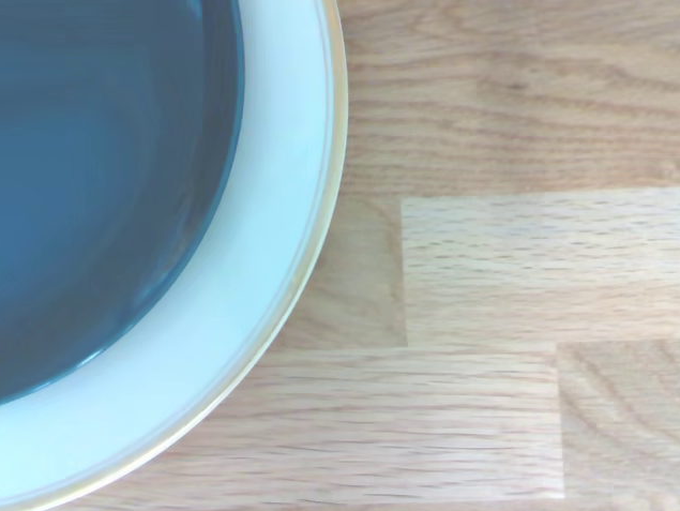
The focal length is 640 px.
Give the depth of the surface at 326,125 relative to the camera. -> About 189 mm
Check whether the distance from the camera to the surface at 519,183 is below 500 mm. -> Yes
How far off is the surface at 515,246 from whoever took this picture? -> About 205 mm
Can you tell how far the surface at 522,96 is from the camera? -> About 206 mm
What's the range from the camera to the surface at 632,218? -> About 205 mm
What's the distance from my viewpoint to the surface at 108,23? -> About 195 mm
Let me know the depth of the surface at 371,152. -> About 205 mm
